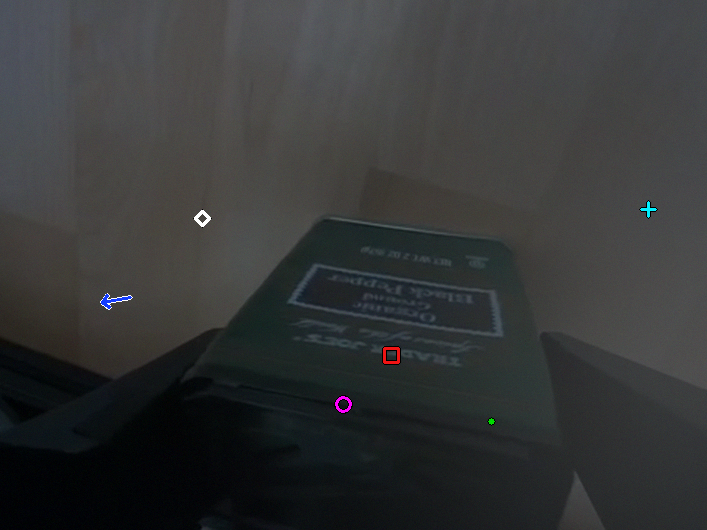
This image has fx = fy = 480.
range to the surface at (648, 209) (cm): 12
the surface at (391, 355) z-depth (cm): 8
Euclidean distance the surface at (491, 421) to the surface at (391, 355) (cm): 2
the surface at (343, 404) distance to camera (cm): 7
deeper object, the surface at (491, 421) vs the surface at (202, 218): surface at (202, 218)
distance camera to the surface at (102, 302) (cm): 17
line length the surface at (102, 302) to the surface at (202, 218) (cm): 6
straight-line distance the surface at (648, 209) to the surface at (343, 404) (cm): 10
